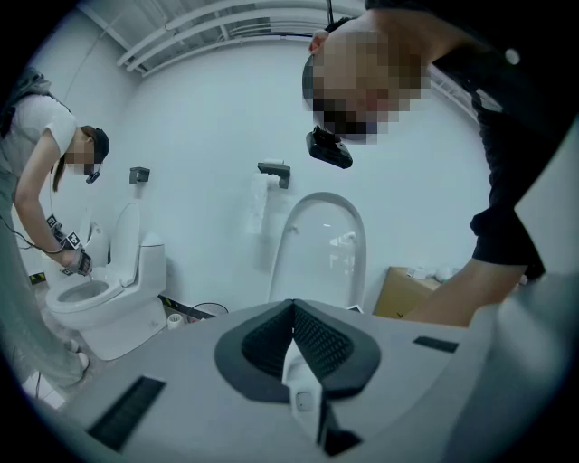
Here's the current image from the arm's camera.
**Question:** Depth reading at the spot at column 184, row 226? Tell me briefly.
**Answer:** About 76.1 centimetres.

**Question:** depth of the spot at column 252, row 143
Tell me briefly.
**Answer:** About 70.7 centimetres.

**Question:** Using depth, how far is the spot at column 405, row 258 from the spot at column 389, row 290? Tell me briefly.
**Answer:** The distance is about 24.7 centimetres.

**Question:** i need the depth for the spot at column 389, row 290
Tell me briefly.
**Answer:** Somewhere near 69.9 centimetres.

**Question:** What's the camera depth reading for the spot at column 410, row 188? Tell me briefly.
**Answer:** About 70.2 centimetres from the camera.

